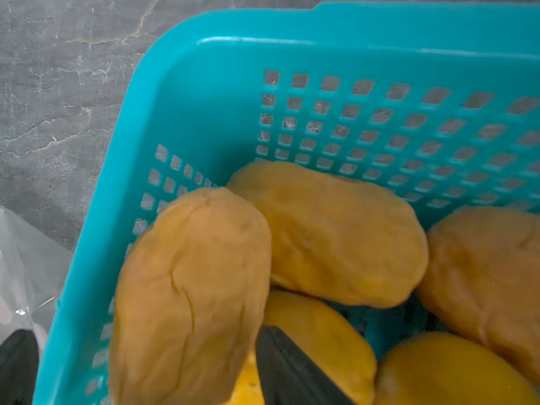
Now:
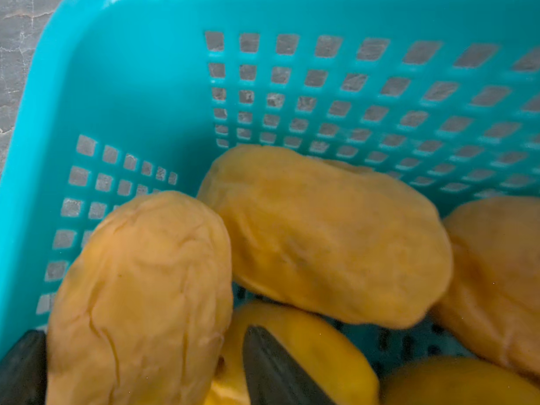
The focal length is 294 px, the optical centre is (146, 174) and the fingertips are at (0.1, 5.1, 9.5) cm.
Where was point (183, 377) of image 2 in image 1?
[238, 338]
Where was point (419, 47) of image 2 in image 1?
[434, 92]
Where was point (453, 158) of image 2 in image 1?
[464, 183]
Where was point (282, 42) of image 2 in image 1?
[327, 82]
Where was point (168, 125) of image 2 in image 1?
[219, 142]
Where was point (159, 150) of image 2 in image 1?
[207, 161]
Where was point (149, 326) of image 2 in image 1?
[219, 290]
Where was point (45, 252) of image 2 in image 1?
[127, 236]
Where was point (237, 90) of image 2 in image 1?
[283, 117]
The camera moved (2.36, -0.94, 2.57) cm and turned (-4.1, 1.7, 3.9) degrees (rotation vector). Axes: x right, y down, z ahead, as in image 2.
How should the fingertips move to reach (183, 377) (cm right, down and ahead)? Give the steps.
In image 1: (238, 338)
Lens distortion: small
With the camera's turn undone = (238, 338) rotated by (4.1, -1.7, -3.9) degrees = (235, 304)
Disparity in y = 304 - 377 = -73 px
Pixels from centre = 304 - 174 = 130 px
Depth = (focal length × move down - pixels from centre × move ahead) / disparity = (294 × (-0.94) - 130 × 2.57) / (-73) = (-276.36 - 334.1) / (-73) = -610.46 / (-73) = 8.4 cm
Right of the camera ≈ 1.1 cm
Down from the camera ≈ 5.4 cm
Offset = (right, down, depth) - fingertips = (1.1, 5.4, 8.4) - (0.1, 5.1, 9.5) = (1.0, 0.3, -1.1) cm
Is that point where the fingertips would close? yes
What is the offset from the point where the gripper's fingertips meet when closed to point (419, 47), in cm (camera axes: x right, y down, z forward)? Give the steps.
In image 1: (434, 92)
Lens distortion: small
With the camera's turn undone = (434, 92) rotated by (4.1, -1.7, -3.9) degrees = (417, 52)
Disparity in y = 52 - 47 = 5 px, too small to triangulate
Estimated depth ≈ 7.6 cm
Right of the camera ≈ 7.1 cm
Down from the camera ≈ -3.1 cm
Offset = (right, down, depth) - fingertips = (7.1, -3.1, 7.6) - (0.1, 5.1, 9.5) = (7.0, -8.2, -1.9) cm
Is that point where the fingertips would close? no
